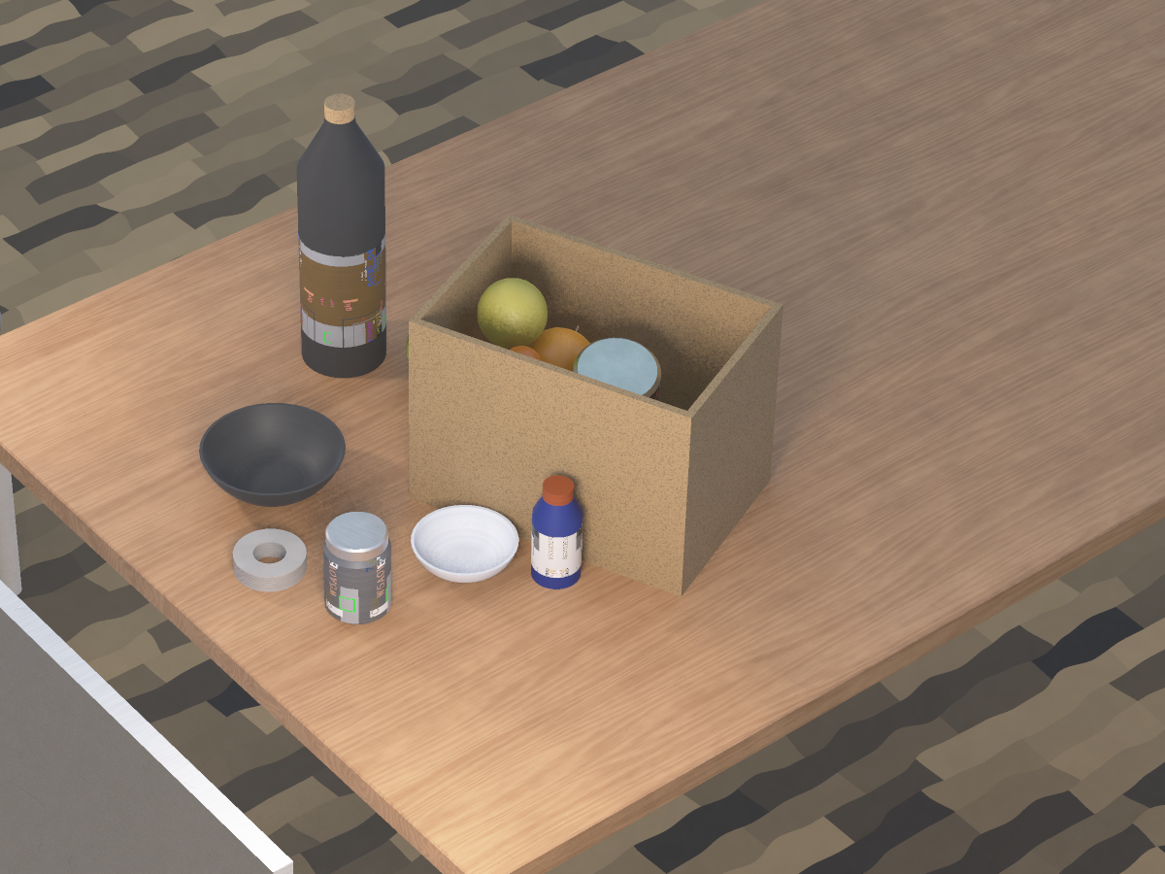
**Depth to the jar near (357, 568), please.
A. 83 centimetres
B. 345 centimetres
C. 169 centimetres**
B

**Which of these is closer to the viewer: the spot at pixel (379, 143) or the bowl near (272, 453)?
A. the bowl near (272, 453)
B. the spot at pixel (379, 143)**
A

**Need depth of the spot at pixel (301, 687) from the camera.
A. 343 centimetres
B. 620 centimetres**
A

**quick q: the spot at pixel (374, 341) under 200 centimetres from the cam?
A. No
B. Yes**
A

